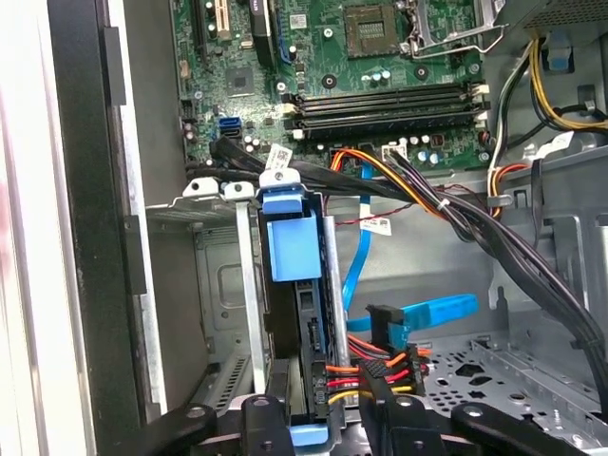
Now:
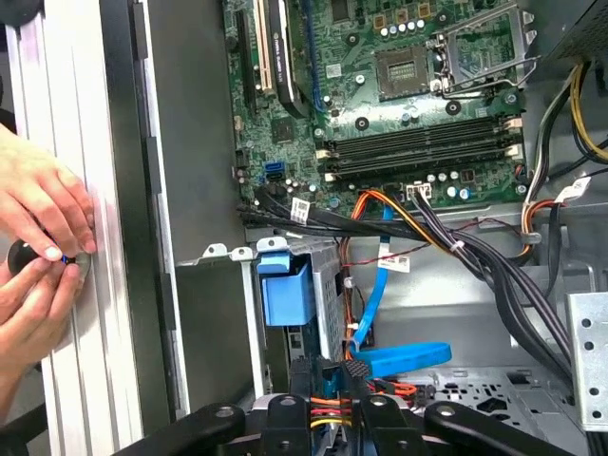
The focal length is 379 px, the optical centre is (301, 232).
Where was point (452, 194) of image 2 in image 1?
[423, 158]
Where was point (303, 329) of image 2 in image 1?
[316, 283]
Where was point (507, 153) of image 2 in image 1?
[477, 118]
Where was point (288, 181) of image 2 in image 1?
[247, 139]
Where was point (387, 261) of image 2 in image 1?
[369, 223]
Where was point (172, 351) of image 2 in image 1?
[141, 322]
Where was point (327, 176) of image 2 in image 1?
[296, 132]
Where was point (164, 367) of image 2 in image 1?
[131, 345]
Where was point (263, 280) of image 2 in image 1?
[268, 224]
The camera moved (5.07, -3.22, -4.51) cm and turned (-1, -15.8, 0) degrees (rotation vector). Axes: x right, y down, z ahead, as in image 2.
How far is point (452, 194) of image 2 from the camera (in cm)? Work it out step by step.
Same point in image 1: (423, 158)
Lens distortion: small
With the camera's turn undone = (423, 158) rotated by (1, 15.8, 0) degrees = (554, 140)
Disparity in x = 554 - 452 = 102 px
Pixels from centre = 554 - 301 = 253 px
Depth = (focal length × move right - pixels from centre × move ahead) / disparity = (379 × 5.07 - 253 × (-4.51)) / 102 = (1921.53 - (-1141.03)) / 102 = 3062.56 / 102 = 30.0 cm
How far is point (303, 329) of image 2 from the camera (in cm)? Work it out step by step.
Same point in image 1: (316, 283)
Lens distortion: small
With the camera's turn undone = (316, 283) rotated by (1, 15.8, 0) degrees = (424, 279)
Disparity in x = 424 - 303 = 121 px
Pixels from centre = 424 - 301 = 123 px
Depth = (focal length × move right - pixels from centre × move ahead) / disparity = (379 × 5.07 - 123 × (-4.51)) / 121 = (1921.53 - (-554.73)) / 121 = 2476.26 / 121 = 20.5 cm
